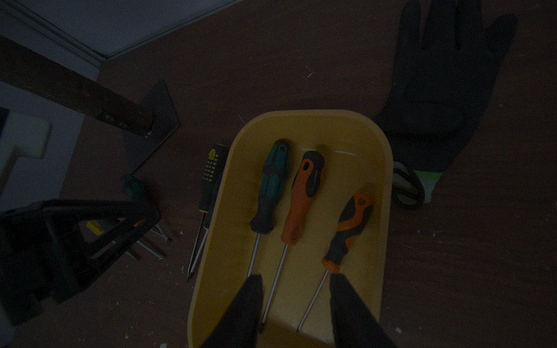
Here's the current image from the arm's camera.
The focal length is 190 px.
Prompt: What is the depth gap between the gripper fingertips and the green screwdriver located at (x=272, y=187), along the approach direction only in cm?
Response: 13.9 centimetres

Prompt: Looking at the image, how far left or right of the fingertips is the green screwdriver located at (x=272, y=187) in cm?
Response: left: 2.3 centimetres

